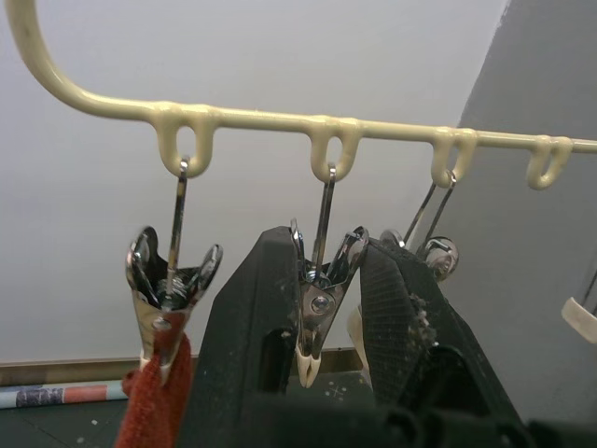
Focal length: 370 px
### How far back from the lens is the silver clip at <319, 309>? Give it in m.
About 0.11 m.

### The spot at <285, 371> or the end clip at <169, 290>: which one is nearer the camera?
The spot at <285, 371>.

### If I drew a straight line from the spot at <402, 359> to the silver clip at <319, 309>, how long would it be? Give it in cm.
About 5 cm.

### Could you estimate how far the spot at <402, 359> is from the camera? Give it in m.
About 0.07 m.

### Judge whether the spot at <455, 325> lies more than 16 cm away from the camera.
No.

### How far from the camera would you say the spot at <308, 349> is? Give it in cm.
About 13 cm.

